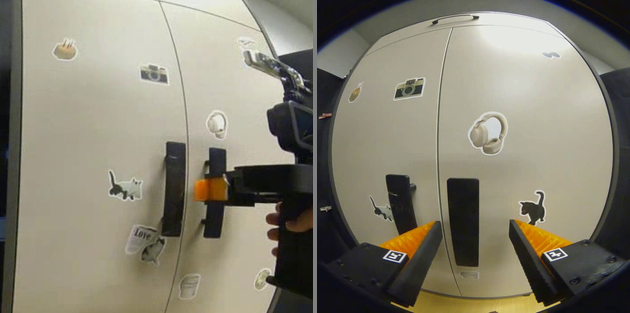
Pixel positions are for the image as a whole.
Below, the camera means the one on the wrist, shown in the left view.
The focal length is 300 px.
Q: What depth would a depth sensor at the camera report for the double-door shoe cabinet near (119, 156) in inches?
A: 16.8
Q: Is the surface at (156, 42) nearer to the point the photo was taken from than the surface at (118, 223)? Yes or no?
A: no
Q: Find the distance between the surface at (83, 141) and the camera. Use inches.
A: 16.1
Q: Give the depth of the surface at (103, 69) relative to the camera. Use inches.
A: 17.3
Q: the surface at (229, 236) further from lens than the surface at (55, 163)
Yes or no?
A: yes
